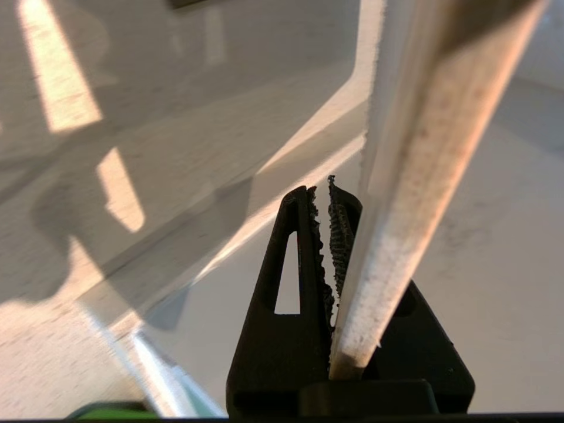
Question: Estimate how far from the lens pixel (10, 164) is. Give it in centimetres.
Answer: 20.7 cm.

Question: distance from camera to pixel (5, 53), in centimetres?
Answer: 18.3 cm.

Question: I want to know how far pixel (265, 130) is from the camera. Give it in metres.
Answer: 0.357 m.

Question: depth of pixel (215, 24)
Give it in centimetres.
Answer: 26.4 cm.

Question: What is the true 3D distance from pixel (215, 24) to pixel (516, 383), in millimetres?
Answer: 310 mm.

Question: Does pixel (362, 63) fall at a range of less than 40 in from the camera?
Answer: Yes.

